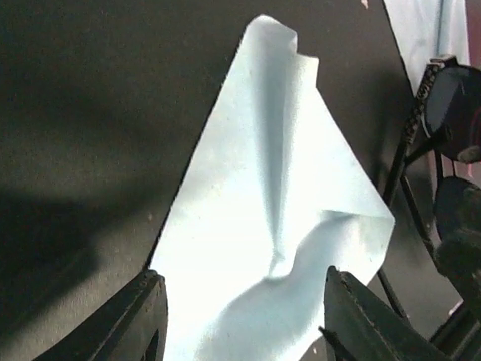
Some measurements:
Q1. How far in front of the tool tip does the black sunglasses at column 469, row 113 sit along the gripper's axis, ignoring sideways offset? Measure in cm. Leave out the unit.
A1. 13.2

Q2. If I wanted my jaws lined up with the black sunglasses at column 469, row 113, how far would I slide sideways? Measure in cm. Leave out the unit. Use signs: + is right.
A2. 12.0

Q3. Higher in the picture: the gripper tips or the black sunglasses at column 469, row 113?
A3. the black sunglasses at column 469, row 113

